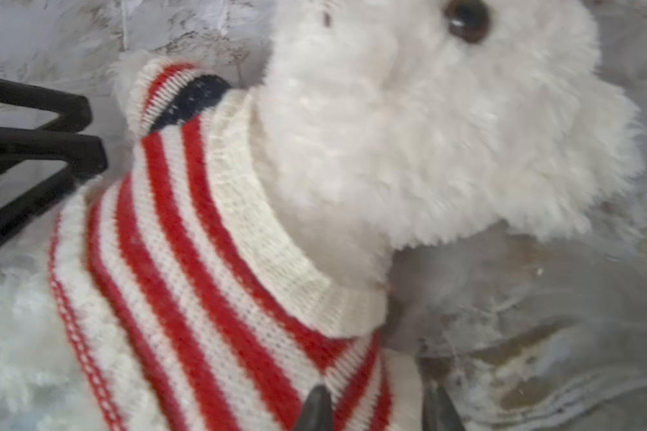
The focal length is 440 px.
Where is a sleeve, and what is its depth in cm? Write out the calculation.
Position in the image: (174, 91)
Endpoints: (125, 114), (202, 70)
Size in pixels = √((202 - 125)² + (114 - 70)²) = 89 px
Physical size ≈ 4.1 cm
Depth = focal length × physical size / size in pixels = 440 × 4.1 / 89 = 20.3 cm
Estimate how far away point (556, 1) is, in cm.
14.0
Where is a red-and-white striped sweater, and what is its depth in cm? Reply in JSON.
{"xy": [208, 324], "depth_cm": 13.5}
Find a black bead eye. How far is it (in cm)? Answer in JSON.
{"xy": [466, 13], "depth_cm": 12.9}
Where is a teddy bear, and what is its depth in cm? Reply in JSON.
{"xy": [156, 324], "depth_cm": 13.9}
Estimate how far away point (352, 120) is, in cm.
13.1
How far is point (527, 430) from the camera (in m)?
0.164
